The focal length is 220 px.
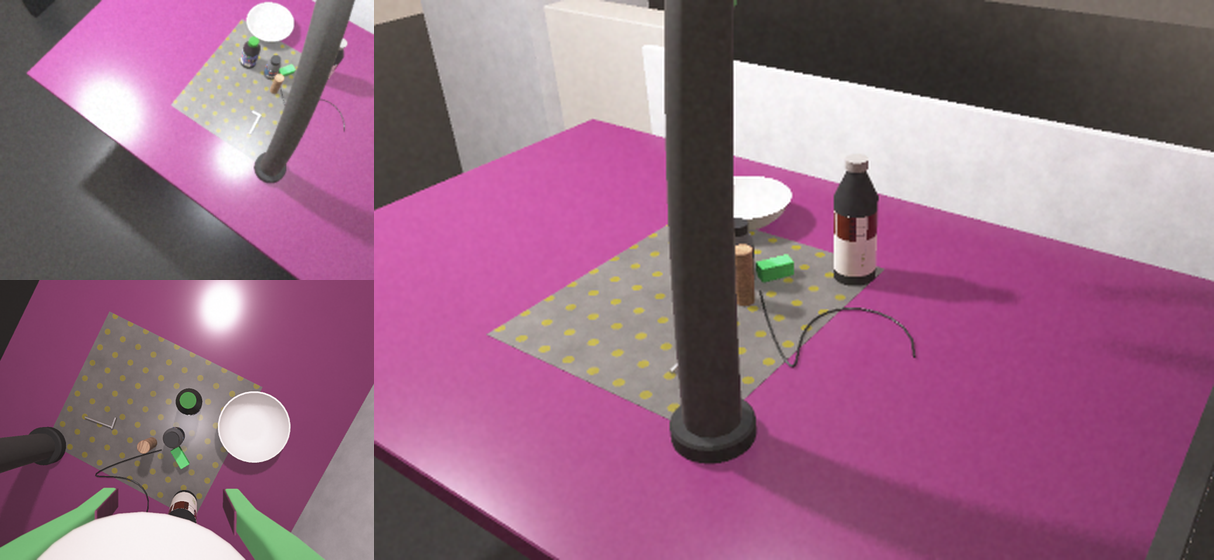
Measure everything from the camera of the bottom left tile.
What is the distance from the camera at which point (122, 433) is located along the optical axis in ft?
1.693

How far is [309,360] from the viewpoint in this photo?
49.0 cm

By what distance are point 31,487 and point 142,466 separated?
0.917 feet

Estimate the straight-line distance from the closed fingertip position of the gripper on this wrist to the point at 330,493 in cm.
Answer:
74.5

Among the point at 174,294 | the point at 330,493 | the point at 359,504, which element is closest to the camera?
the point at 174,294

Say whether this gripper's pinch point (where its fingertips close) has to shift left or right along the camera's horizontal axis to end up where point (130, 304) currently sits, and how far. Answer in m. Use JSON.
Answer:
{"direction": "left", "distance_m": 0.122}

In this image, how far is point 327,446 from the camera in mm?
490

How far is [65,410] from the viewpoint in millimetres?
523

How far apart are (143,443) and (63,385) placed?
263 millimetres

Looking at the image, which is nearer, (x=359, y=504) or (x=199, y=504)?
(x=199, y=504)

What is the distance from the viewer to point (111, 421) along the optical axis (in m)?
0.517

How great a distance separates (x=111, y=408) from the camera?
1.695ft

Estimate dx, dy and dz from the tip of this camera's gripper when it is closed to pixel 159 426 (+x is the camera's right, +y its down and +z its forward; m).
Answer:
(-0.053, -0.037, 0.368)

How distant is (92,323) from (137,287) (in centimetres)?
13.6

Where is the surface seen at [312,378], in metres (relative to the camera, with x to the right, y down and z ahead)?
(0.283, -0.093, 0.490)

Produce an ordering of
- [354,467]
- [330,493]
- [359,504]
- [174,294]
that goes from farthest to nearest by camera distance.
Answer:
[330,493] > [354,467] > [359,504] > [174,294]

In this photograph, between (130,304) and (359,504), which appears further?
(359,504)

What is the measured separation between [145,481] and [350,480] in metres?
0.596

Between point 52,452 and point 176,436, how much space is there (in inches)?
11.96

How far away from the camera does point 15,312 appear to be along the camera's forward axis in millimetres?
1261

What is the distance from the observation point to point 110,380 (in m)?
0.516

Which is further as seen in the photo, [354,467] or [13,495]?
[354,467]

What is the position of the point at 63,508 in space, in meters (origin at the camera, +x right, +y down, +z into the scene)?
(-0.301, 0.216, 0.527)

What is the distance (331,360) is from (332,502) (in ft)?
1.454

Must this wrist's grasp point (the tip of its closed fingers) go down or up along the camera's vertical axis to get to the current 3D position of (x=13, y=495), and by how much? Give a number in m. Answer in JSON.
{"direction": "down", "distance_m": 0.136}

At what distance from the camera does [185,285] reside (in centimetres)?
50.4

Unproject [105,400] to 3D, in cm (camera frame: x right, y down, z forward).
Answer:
(-19.3, -4.5, 51.7)
